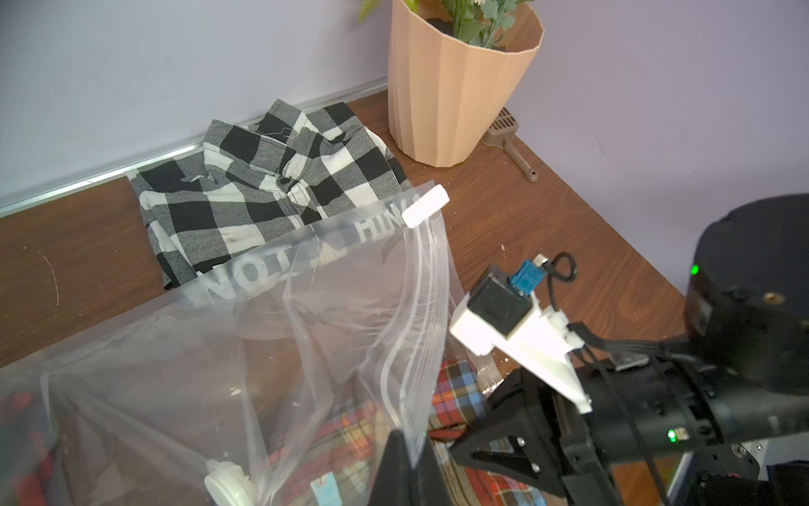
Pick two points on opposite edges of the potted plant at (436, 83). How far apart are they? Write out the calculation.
Physical size ~ 17.2 cm
Endpoints: (388, 83), (517, 83)
Size in pixels = 517 - 388 = 129 px
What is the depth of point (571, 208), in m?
0.51
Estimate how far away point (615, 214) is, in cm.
52.7
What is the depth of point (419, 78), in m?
0.35
